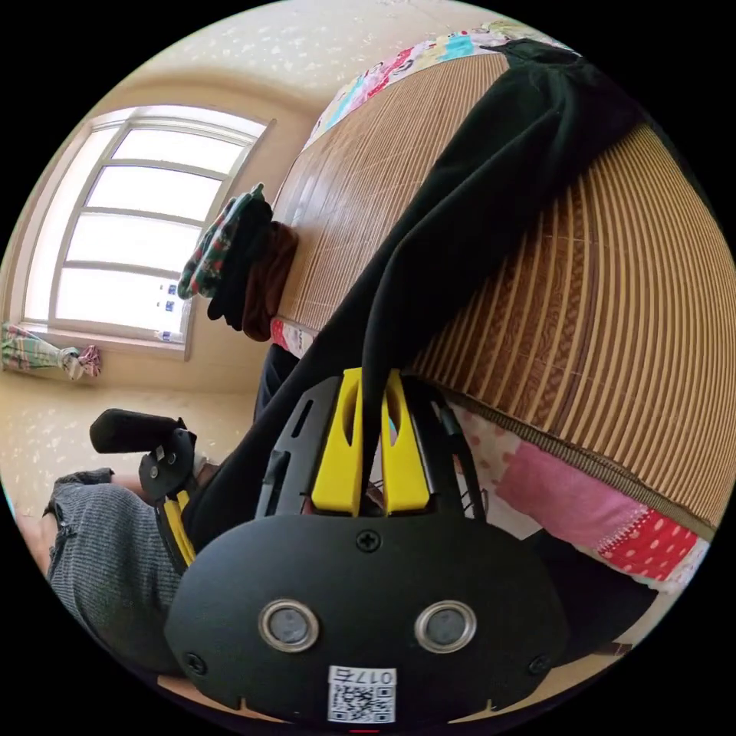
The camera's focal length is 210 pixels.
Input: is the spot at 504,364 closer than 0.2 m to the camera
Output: Yes
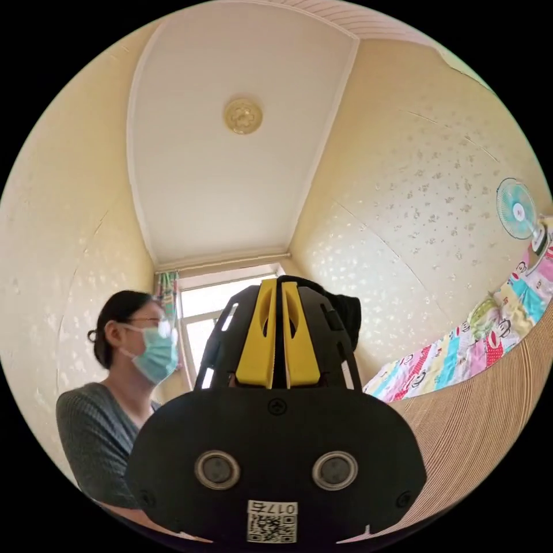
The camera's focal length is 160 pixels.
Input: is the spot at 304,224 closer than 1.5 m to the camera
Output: No
